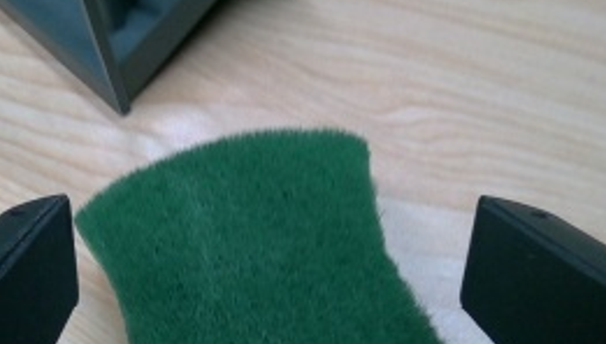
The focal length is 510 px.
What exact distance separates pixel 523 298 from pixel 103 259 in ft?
0.26

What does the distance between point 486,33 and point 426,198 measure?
7.7cm

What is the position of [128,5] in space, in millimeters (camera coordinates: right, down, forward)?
(-58, -55, 165)

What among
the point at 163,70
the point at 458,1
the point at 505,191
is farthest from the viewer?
the point at 458,1

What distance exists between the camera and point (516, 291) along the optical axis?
0.09 m

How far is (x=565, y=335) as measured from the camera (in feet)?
0.26

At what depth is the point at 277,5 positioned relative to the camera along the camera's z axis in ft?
0.67

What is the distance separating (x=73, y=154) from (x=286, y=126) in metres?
0.07

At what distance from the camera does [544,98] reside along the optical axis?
7.06 inches

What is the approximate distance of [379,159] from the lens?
0.536 feet

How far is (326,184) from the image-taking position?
0.407ft

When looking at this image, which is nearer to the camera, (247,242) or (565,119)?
(247,242)

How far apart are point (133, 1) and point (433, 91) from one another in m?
0.10

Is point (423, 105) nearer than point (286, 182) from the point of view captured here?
No

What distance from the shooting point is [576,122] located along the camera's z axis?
0.571ft

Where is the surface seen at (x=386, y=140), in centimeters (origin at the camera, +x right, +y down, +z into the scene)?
(2.6, -1.0, 16.8)

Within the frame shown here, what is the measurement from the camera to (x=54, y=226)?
0.08 meters

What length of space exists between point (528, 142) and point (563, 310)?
0.10 m

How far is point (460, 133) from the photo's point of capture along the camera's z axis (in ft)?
0.56

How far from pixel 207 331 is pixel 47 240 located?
1.49 inches

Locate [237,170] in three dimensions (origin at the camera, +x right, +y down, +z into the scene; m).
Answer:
(-0.016, 0.000, 0.124)

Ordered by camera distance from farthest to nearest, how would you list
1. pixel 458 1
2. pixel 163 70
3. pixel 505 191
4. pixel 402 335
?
pixel 458 1 > pixel 163 70 > pixel 505 191 > pixel 402 335
